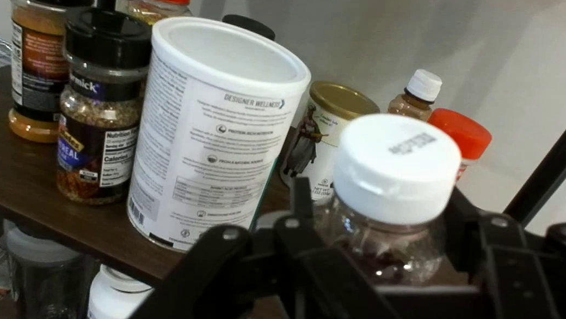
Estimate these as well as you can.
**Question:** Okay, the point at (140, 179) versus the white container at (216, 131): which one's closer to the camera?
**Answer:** The white container at (216, 131)

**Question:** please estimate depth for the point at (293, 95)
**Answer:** 24.6 centimeters

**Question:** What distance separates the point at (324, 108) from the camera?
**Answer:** 35.3 centimeters

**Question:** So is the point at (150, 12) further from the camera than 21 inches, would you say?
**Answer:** No

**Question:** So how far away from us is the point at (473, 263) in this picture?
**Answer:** 12.6 centimeters

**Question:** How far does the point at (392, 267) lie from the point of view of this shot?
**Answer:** 13.9 centimeters

